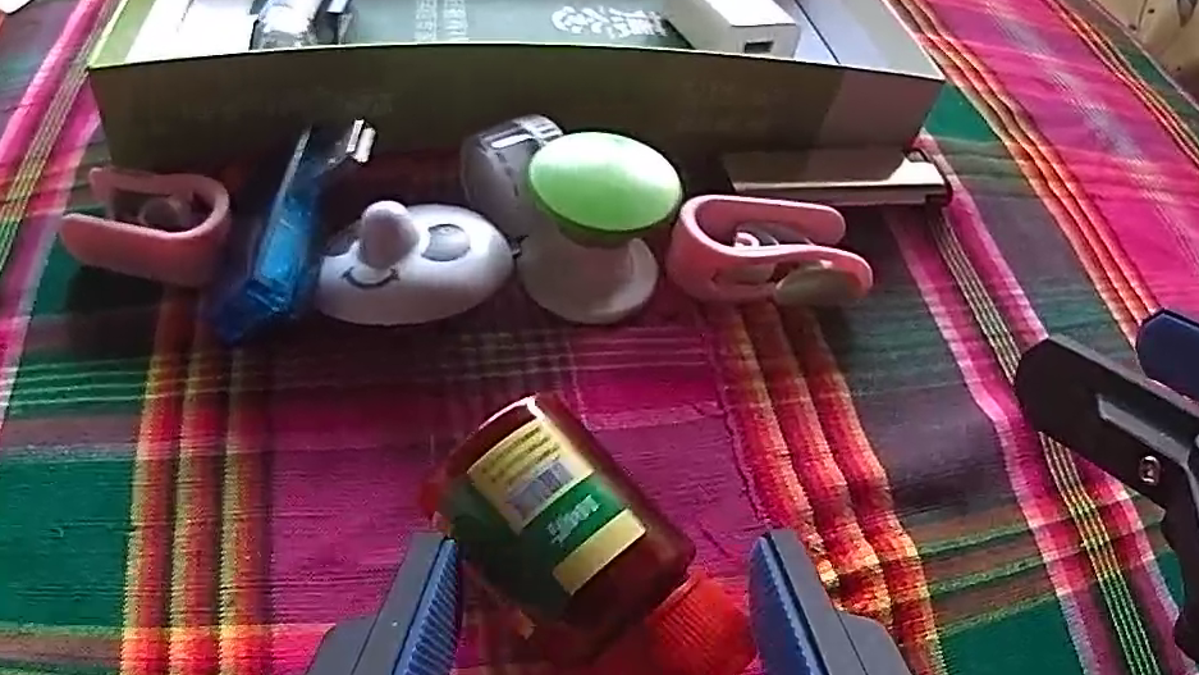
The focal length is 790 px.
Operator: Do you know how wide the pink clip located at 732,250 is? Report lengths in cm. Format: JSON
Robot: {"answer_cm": 2.5}
